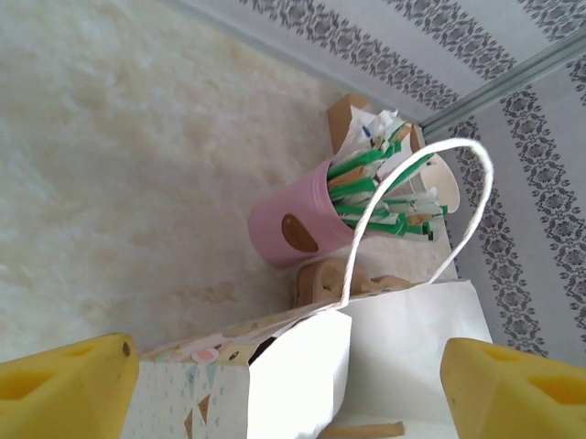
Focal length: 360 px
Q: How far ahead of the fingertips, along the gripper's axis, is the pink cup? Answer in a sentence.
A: For the fingertips to be even with the pink cup, the arm must advance 0.310 meters.
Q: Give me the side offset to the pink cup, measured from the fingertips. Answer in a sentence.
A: Relative to the jaws, the side-to-side position of the pink cup is 0.008 meters right.
